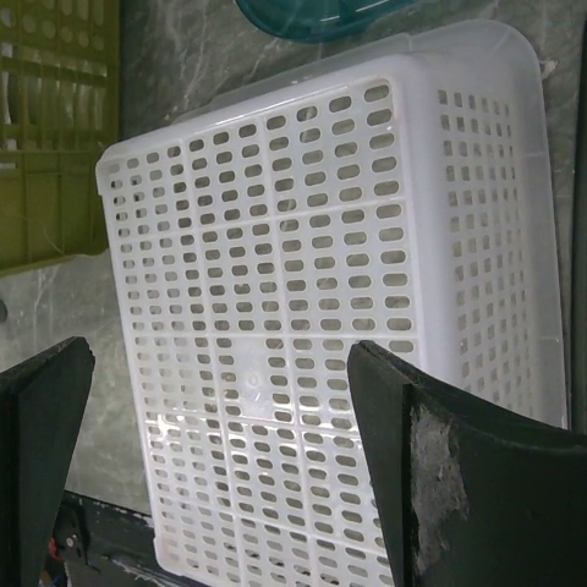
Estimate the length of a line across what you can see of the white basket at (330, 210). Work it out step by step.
Physical span ≈ 24.6 cm
Edge pixels: (127, 350), (557, 283)
Apparent span = √((557 - 127)² + (350 - 283)²) = 435 px
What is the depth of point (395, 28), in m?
0.278
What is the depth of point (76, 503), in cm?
54.0
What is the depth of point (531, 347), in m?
0.259
